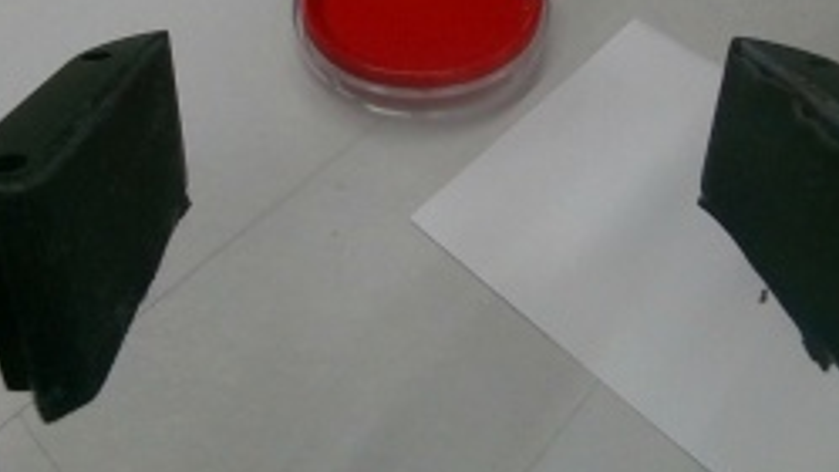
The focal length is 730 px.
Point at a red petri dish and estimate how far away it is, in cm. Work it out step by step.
Position in the image: (419, 5)
Opposite edges: (298, 13), (544, 13)
Size in pixels = 544 - 298 = 246 px
Real size ~ 7.5 cm
Depth = focal length * real size / size in pixels = 730 * 7.5 / 246 = 22.3 cm
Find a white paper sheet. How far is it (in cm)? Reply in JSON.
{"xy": [567, 217], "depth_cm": 19.6}
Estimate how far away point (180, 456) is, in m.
0.16
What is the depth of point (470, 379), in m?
0.17
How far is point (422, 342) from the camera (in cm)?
17.6
